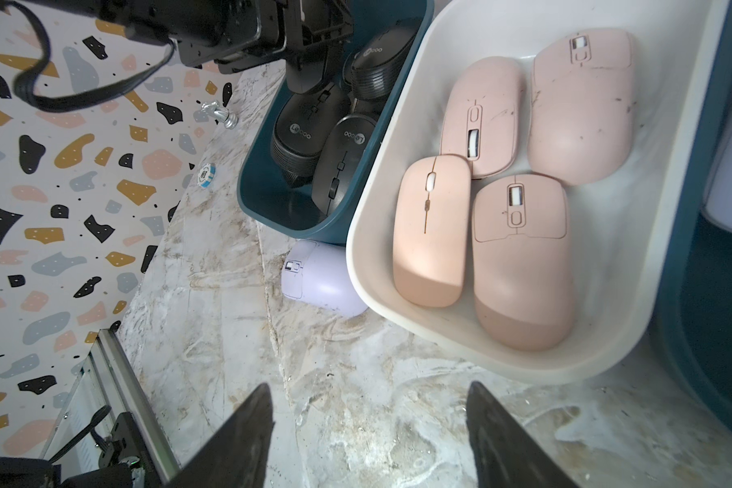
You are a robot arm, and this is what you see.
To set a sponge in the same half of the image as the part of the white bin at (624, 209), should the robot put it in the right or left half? right
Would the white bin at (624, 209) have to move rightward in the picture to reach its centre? no
